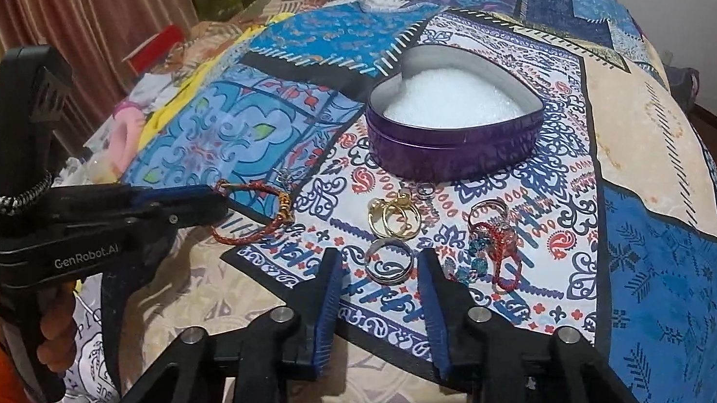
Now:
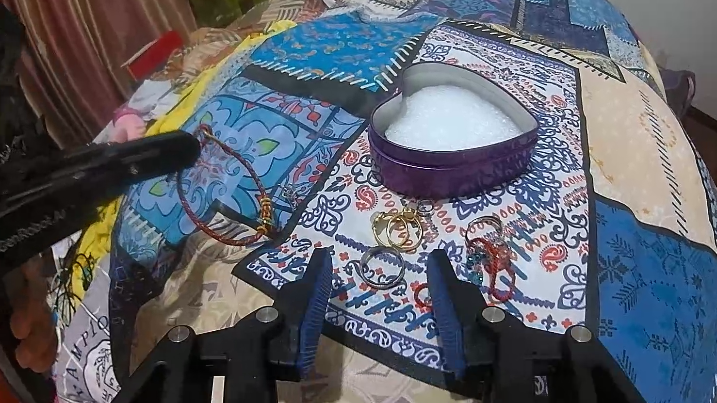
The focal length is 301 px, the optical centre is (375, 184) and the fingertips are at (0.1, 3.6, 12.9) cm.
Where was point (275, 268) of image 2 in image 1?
[267, 254]
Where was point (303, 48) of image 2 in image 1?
[303, 35]
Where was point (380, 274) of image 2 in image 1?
[376, 260]
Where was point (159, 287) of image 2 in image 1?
[150, 275]
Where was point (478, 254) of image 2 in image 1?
[482, 239]
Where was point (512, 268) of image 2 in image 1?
[518, 255]
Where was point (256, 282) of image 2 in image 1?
[246, 268]
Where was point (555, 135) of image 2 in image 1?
[561, 120]
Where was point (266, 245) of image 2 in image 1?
[259, 231]
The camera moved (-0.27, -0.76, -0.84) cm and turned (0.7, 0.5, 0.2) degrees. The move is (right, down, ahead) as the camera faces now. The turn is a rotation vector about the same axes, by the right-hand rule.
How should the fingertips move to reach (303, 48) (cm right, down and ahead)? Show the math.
Match in image 1: (303, 35)
Lens distortion: too large to triangulate
Depth ≈ 30.1 cm
Right of the camera ≈ -7.9 cm
Down from the camera ≈ -15.0 cm
From the fingertips = (right, down, depth) - fingertips = (-7.9, -15.0, 30.1) - (0.1, 3.6, 12.9) = (-8.0, -18.6, 17.2) cm
Would closing now pinch that exact spot? no
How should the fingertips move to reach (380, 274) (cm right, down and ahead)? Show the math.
Match in image 1: (376, 260)
Lens distortion: too large to triangulate
Depth ≈ 14.3 cm
Right of the camera = (x - centre x) × depth / focal length = (380 - 375) × 14.3 / 301 = 0.2 cm
Down from the camera = (y - centre y) × depth / focal length = (274 - 184) × 14.3 / 301 = 4.3 cm
From the fingertips = (right, down, depth) - fingertips = (0.2, 4.3, 14.3) - (0.1, 3.6, 12.9) = (0.1, 0.7, 1.4) cm
Would closing now pinch that exact spot? maybe
